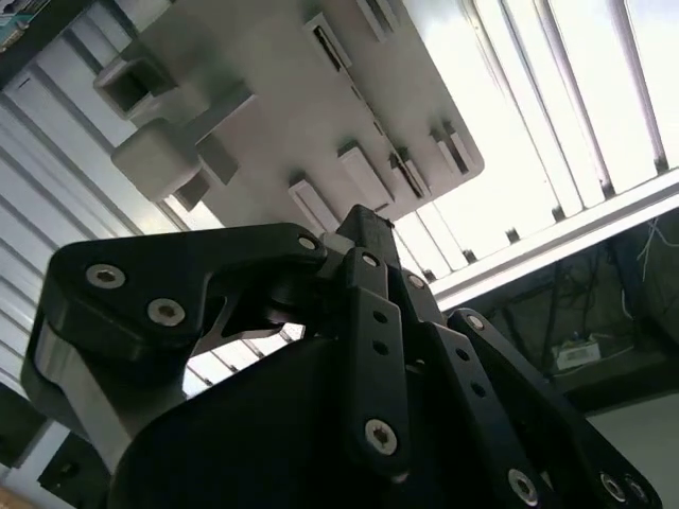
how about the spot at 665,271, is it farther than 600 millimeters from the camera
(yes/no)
Yes
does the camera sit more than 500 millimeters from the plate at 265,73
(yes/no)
No
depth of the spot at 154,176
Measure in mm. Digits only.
188
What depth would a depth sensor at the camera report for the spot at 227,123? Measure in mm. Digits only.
311
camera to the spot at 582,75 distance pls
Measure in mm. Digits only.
290
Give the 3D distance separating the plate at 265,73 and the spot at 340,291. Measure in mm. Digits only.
233
